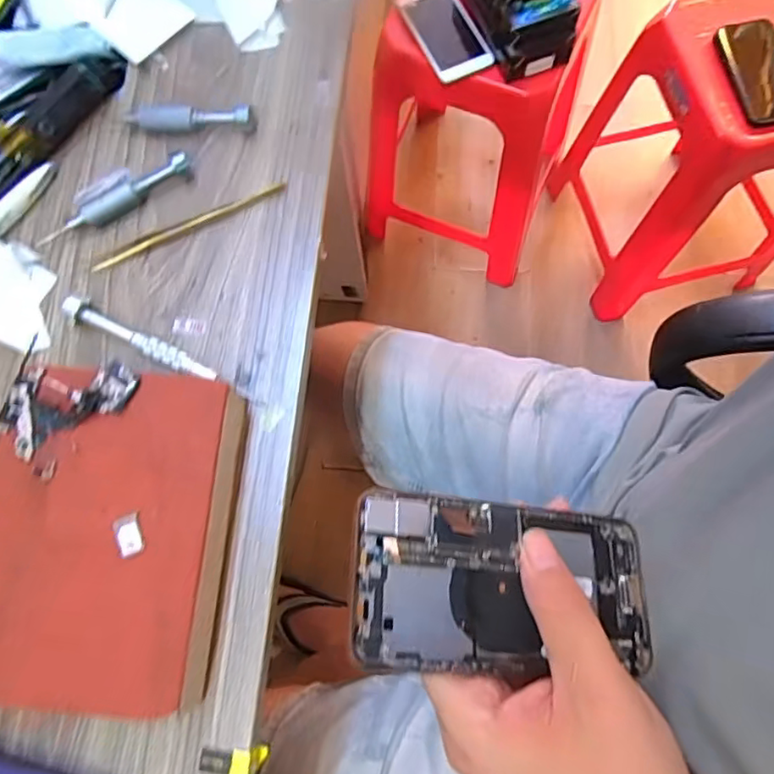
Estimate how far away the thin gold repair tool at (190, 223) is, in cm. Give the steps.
Edges: (92, 267), (286, 184)
Real size parallel to the image plane ≈ 13.3 cm
Apparent size = √((286 − 92)² + (267 − 184)²) = 211 px
Focal length ≈ 590 px
Depth = focal length × real size ÷ apparent size = 590 × 13.3 ÷ 211 = 37.2 cm
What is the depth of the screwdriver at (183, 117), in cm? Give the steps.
Edges: (125, 118), (257, 118)
Real size parallel to the image plane ≈ 8.7 cm
Apparent size = 257 − 125 = 132 px
Depth = focal length × real size ÷ apparent size = 590 × 8.7 ÷ 132 = 38.9 cm
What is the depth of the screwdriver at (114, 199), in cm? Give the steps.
Edges: (36, 247), (191, 160)
Real size parallel to the image plane ≈ 11.1 cm
Apparent size = √((191 − 36)² + (247 − 160)²) = 178 px
Depth = focal length × real size ÷ apparent size = 590 × 11.1 ÷ 178 = 36.8 cm
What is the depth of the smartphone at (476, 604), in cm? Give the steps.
Edges: (352, 578), (647, 606)
Real size parallel to the image plane ≈ 12.9 cm
Apparent size = √((647 − 352)² + (606 − 578)²) = 296 px
Depth = focal length × real size ÷ apparent size = 590 × 12.9 ÷ 296 = 25.7 cm
